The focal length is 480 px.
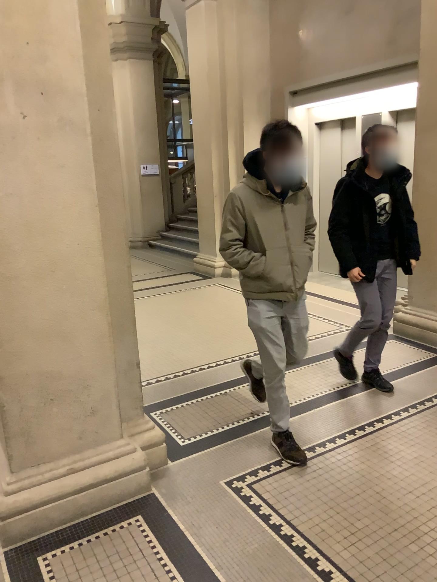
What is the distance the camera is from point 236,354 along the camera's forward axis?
4344mm

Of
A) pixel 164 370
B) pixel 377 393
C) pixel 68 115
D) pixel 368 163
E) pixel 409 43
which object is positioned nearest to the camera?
pixel 68 115

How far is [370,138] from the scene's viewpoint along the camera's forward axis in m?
3.17

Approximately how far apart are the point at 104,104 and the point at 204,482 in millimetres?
1939

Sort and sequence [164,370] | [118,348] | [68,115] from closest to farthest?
[68,115] → [118,348] → [164,370]

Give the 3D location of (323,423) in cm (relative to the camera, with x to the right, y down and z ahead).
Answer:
(67, 87, 305)

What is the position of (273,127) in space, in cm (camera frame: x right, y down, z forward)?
(29, -81, 249)

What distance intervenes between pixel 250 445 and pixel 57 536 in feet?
3.78

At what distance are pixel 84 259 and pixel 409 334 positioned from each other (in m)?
3.36

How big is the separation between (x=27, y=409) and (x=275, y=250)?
144 cm

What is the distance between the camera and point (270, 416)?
282cm

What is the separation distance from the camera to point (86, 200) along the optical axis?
219cm

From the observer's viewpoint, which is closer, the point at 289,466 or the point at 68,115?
the point at 68,115

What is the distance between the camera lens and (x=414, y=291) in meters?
4.41

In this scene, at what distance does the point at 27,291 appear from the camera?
2.11 m

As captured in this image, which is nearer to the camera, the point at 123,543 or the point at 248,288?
the point at 123,543

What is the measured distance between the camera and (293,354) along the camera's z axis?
9.36 feet

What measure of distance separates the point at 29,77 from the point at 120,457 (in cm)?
180

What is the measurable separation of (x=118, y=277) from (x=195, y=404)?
134cm

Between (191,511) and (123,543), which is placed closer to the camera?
(123,543)

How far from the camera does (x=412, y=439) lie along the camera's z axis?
2838 millimetres

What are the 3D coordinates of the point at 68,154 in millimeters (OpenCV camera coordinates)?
(-651, -568, 2109)

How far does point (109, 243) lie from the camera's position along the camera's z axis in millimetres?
2355
